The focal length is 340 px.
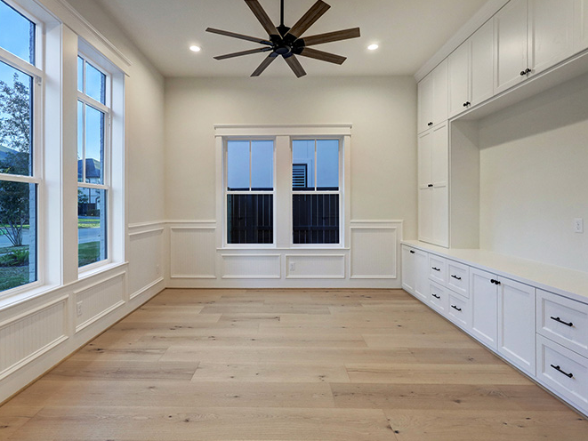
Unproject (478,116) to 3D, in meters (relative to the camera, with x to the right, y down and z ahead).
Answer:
(1.99, -1.14, 3.82)

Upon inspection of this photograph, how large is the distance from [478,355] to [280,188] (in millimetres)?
3142

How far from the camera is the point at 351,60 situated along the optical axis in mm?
4345

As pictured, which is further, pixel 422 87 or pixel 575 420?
pixel 422 87

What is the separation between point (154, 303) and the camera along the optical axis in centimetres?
409

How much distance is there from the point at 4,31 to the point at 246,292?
12.0 feet

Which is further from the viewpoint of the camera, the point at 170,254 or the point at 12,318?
the point at 170,254

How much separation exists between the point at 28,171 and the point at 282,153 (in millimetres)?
3166

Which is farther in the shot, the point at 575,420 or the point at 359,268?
the point at 359,268

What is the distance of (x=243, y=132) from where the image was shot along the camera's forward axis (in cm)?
485

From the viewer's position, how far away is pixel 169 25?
11.3 feet

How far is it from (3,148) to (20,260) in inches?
30.3

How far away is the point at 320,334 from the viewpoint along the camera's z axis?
3.16 meters

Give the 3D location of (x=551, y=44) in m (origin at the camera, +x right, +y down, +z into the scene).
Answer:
(1.81, -1.24, 2.52)

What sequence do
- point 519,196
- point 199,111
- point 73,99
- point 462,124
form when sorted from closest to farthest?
point 73,99
point 519,196
point 462,124
point 199,111

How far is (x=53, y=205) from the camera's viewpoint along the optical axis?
2473mm

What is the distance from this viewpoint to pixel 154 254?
4.39 meters

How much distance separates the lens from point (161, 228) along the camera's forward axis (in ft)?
15.2

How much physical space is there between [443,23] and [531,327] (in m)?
2.98

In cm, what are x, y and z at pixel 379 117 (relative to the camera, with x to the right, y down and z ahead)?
(120, -146, 492)

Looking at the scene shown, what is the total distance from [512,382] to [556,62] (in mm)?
2218

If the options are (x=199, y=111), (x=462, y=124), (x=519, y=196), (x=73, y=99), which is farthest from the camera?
(x=199, y=111)

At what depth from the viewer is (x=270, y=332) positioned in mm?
3197
